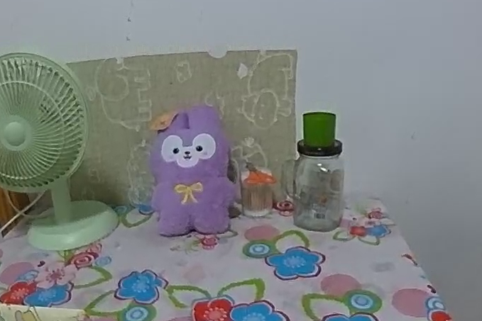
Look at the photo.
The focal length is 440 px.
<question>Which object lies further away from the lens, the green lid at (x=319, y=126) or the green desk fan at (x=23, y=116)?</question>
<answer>The green lid.</answer>
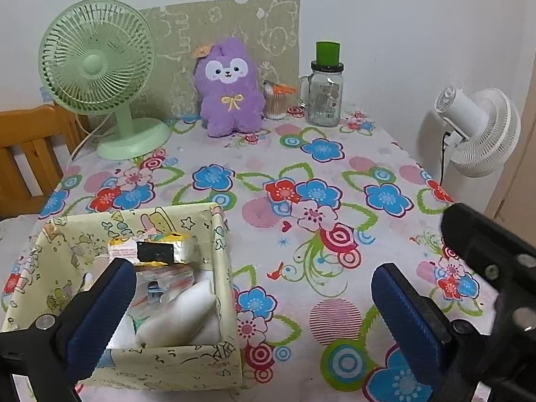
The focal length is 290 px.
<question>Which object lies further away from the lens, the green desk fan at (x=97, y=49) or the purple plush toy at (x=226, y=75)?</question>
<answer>The purple plush toy.</answer>
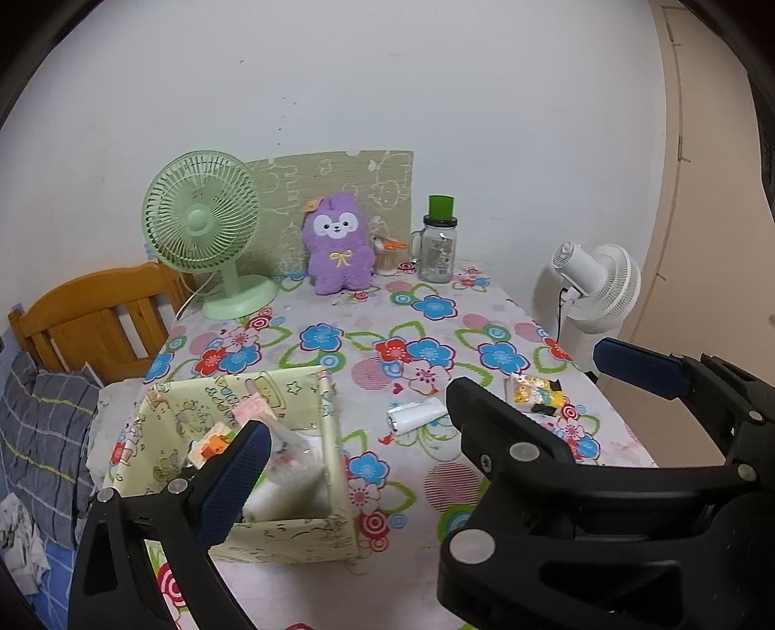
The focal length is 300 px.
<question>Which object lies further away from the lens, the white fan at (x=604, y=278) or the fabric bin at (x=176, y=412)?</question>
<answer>The white fan.</answer>
